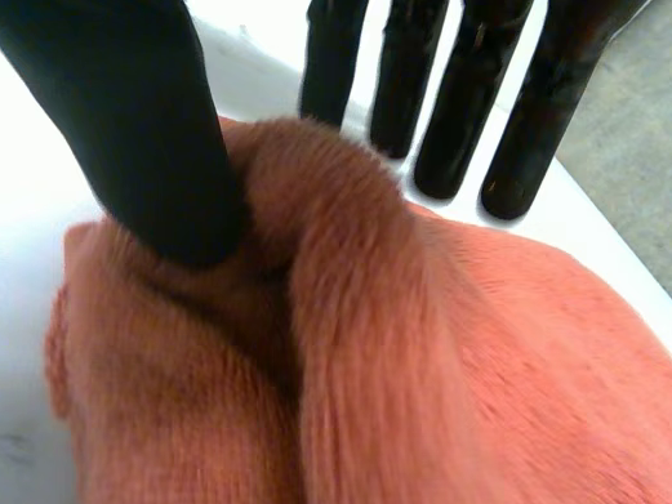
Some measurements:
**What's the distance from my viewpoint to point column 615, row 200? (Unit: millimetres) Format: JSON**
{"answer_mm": 692}

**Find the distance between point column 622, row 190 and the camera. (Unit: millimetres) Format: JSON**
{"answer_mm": 689}

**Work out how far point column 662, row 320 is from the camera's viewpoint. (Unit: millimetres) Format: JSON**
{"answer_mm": 520}

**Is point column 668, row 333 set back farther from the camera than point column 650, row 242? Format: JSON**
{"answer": false}

